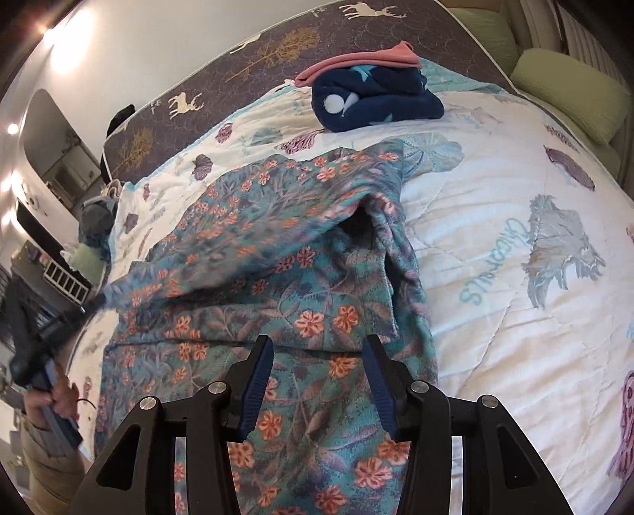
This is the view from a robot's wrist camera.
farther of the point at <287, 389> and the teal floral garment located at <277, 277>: teal floral garment located at <277, 277>
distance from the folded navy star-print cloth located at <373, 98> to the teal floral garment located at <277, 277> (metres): 0.299
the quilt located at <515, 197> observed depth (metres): 0.154
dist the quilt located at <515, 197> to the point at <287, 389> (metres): 0.237
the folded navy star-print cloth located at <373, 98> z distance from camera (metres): 0.279
